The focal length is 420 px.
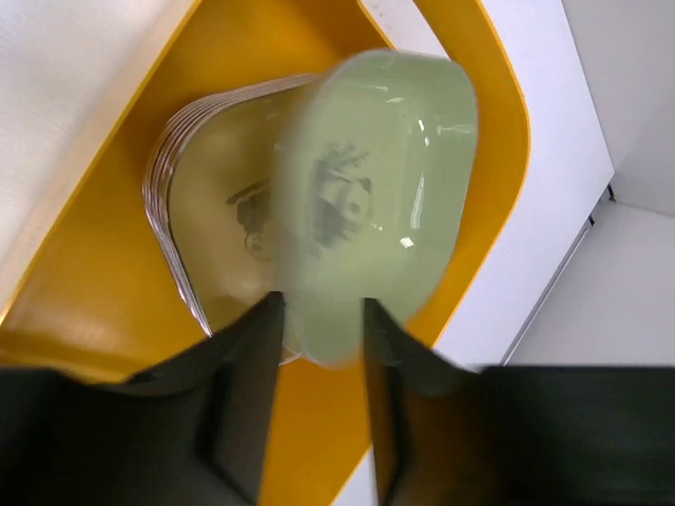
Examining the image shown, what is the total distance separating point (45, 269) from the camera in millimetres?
216

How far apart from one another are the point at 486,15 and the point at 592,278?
0.615m

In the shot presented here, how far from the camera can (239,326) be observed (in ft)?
0.358

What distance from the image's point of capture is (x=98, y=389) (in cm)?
4.1

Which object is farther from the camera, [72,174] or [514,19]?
[514,19]

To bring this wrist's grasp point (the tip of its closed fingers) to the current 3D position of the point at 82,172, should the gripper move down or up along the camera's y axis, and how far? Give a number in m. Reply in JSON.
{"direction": "up", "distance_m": 0.041}

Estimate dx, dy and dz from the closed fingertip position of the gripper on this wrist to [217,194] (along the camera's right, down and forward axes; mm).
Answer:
(-54, -48, 59)

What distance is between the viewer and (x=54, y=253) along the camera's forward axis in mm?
215

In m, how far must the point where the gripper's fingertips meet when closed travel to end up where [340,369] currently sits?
0.153

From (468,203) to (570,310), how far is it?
0.513 m

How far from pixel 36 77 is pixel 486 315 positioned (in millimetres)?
507

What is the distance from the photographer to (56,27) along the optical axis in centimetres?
18.8

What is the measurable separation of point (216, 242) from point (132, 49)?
10.6 centimetres

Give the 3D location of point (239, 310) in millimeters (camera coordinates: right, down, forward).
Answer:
(-58, 32, 246)

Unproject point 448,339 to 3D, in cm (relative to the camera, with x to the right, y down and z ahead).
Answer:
(13.5, 10.1, 50.1)

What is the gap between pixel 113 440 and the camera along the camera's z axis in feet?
0.164

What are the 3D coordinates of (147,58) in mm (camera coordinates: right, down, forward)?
(-99, -103, 213)

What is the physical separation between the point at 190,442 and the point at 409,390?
0.037 metres

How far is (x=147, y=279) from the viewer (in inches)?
9.91

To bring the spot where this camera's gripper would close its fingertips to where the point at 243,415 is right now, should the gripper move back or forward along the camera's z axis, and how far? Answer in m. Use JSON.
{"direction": "back", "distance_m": 0.047}

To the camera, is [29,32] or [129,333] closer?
[29,32]

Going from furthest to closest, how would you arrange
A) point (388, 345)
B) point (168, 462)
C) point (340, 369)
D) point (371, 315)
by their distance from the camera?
point (340, 369)
point (371, 315)
point (388, 345)
point (168, 462)

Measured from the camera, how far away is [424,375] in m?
0.077

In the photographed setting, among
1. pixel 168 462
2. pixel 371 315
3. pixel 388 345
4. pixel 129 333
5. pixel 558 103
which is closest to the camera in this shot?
pixel 168 462

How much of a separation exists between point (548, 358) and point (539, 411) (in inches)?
28.56

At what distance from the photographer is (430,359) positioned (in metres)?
0.087

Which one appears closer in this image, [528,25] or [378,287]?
[378,287]
